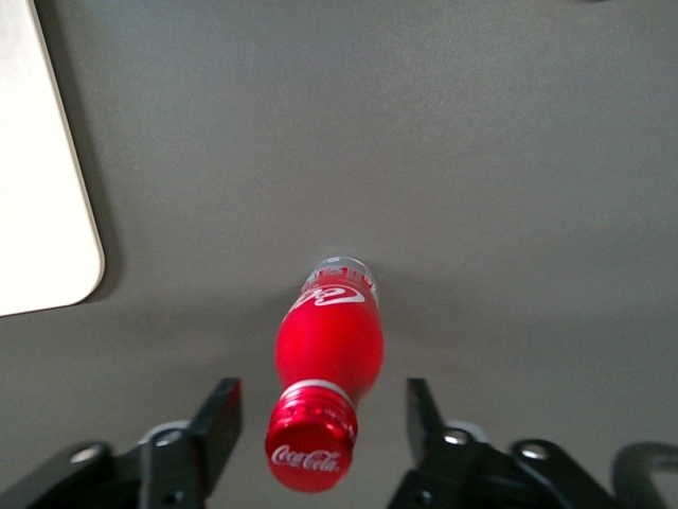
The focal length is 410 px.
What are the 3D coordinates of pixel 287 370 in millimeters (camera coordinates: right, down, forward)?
(-21, 43, 153)

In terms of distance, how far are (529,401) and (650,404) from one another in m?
0.094

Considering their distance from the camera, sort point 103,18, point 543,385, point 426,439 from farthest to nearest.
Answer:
point 543,385
point 103,18
point 426,439

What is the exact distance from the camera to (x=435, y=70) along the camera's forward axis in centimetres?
27.3

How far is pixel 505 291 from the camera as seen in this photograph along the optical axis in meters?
0.298

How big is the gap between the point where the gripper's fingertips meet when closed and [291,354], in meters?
0.018

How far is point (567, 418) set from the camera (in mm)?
315

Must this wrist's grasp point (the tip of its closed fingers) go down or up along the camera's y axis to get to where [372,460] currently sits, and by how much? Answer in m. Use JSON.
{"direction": "down", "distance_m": 0.108}

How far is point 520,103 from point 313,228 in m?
0.166

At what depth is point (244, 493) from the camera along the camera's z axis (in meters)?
0.326

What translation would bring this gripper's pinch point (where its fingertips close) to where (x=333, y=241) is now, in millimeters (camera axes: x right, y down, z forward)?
(2, -63, 138)

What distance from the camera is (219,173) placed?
0.286 m

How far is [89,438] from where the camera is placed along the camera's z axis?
0.320 m

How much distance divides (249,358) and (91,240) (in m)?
0.142

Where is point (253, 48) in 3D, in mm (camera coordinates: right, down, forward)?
(-60, -139, 272)

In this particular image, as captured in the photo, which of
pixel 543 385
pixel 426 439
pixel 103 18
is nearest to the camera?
pixel 426 439

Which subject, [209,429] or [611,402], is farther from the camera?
[611,402]

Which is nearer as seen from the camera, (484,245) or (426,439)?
(426,439)

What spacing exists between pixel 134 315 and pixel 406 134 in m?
0.238

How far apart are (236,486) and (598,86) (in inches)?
15.69

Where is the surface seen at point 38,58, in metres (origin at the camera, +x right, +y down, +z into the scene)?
(-0.203, -0.131, 0.270)

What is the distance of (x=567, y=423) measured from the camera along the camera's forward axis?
0.315m

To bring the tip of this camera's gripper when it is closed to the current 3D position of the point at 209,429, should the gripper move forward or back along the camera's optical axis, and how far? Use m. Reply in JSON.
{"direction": "back", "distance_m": 0.037}

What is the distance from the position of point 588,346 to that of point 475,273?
10.5 centimetres

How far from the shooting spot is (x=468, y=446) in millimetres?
98

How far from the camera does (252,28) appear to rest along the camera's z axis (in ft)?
0.884

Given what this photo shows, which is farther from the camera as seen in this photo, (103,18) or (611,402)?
(611,402)
